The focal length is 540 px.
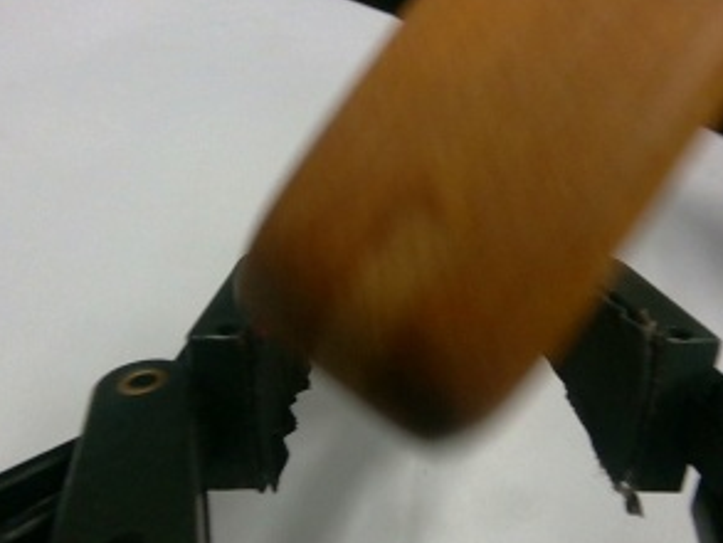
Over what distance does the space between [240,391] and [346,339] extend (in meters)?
0.020

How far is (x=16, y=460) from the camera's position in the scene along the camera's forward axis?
149 millimetres

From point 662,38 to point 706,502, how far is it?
2.41 inches

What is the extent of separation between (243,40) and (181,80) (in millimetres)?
67

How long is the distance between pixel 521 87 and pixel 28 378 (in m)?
0.166

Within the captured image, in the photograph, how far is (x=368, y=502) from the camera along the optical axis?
0.159 meters

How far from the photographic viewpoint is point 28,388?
6.43 inches

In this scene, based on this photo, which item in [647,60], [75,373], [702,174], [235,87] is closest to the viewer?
[647,60]

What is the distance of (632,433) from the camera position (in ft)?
0.251

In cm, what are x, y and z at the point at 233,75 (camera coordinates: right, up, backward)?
(-7.4, 11.4, -31.1)

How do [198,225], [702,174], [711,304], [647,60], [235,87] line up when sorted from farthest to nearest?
[702,174] → [235,87] → [711,304] → [198,225] → [647,60]

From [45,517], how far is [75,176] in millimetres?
200

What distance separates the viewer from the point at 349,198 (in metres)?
0.067

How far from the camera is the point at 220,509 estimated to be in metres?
0.150

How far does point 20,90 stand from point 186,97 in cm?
7.6

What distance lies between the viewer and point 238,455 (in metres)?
0.076

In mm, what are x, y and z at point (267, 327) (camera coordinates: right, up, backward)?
(-12, -7, -69)

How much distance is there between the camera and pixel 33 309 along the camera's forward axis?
0.182 metres

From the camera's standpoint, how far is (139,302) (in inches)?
7.56

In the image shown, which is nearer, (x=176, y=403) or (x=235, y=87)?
(x=176, y=403)

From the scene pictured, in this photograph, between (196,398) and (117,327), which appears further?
(117,327)

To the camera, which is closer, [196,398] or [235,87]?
[196,398]

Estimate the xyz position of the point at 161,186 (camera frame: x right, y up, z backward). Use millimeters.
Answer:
(-87, 37, -236)
